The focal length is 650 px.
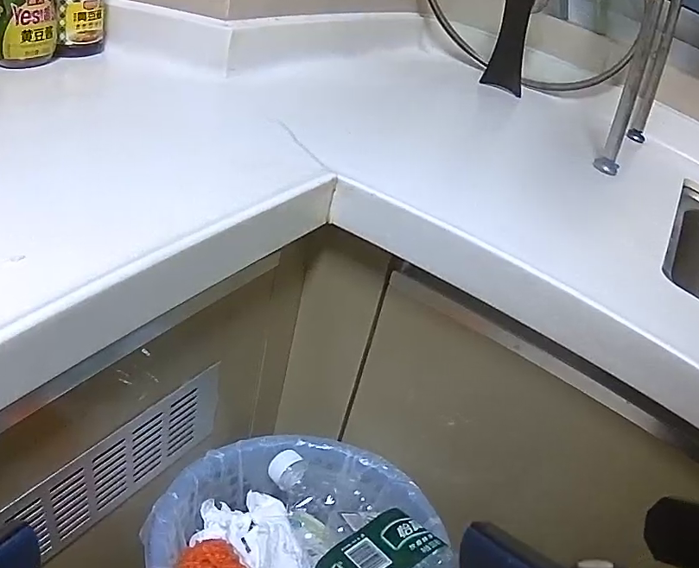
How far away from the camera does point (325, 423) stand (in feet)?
1.935

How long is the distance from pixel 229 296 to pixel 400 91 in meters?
0.366

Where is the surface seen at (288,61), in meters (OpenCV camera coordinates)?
(-0.062, -0.251, 0.692)

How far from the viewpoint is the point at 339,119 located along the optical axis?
22.36 inches

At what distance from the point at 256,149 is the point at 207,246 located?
14.2 centimetres

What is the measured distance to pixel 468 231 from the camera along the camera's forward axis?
421 mm

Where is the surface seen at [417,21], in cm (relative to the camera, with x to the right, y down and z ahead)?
(11.4, -40.3, 92.9)

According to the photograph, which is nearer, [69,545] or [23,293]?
[23,293]

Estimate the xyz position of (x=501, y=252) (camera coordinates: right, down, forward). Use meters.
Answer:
(0.098, -0.022, 0.410)

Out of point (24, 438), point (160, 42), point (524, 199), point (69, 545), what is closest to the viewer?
point (24, 438)

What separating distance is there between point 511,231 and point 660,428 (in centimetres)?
16.8

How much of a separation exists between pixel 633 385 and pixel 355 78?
462mm

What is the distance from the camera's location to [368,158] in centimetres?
49.8

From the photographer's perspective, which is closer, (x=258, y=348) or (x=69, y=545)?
(x=69, y=545)

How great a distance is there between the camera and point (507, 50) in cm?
81.7

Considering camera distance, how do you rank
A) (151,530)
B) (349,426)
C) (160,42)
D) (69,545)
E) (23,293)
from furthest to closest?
(160,42) → (349,426) → (151,530) → (69,545) → (23,293)

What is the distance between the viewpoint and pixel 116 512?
429 millimetres

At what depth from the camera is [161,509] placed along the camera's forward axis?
0.463 meters

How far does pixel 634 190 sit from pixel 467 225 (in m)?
0.295

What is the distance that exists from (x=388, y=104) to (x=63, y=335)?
1.486 ft

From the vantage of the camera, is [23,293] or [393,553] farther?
[393,553]

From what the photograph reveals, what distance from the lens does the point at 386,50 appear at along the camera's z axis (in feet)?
2.852

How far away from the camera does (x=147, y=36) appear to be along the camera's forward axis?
64.6cm
